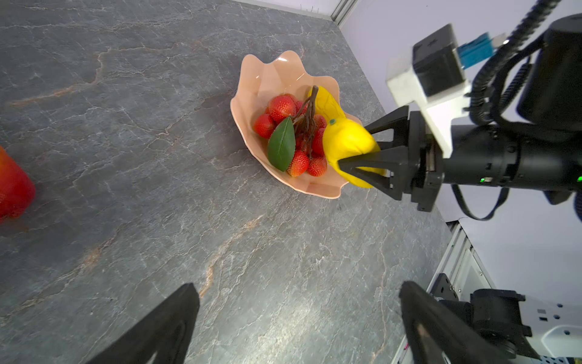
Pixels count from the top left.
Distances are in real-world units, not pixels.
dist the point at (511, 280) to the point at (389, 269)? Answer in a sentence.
distance from the point at (511, 280) to the point at (389, 269) is roughly 46.8 centimetres
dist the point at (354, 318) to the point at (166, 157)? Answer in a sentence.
distance from the point at (354, 318) to the point at (166, 157) is roughly 36.0 centimetres
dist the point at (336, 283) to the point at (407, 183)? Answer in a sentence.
distance from the point at (336, 283) to the point at (407, 183) is roughly 20.6 centimetres
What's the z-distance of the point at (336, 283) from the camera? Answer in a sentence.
Along the camera's viewing axis, the point at (336, 283) is 33.4 centimetres out.
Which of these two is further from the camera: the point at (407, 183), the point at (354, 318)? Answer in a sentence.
When the point at (407, 183) and the point at (354, 318) are compared by camera distance, the farther is the point at (354, 318).
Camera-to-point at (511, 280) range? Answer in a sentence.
Measured from the camera, the point at (511, 280) is 57.8 centimetres away.
